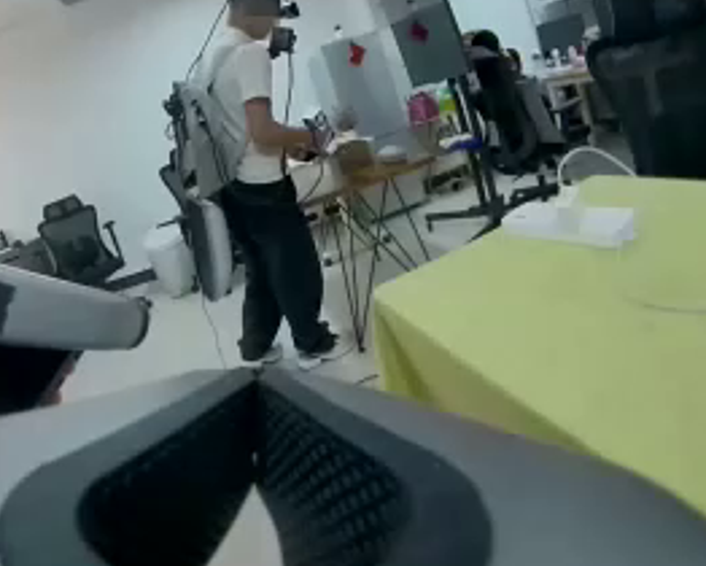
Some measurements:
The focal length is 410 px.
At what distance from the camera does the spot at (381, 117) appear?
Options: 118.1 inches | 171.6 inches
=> 118.1 inches
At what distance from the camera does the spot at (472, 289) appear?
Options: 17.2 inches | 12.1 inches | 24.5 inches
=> 24.5 inches
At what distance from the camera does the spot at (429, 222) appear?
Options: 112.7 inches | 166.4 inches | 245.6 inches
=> 112.7 inches
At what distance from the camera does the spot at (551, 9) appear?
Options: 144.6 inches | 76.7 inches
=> 144.6 inches
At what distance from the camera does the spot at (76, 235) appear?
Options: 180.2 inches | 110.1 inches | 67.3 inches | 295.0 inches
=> 110.1 inches
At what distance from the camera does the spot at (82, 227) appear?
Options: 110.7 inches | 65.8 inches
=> 110.7 inches
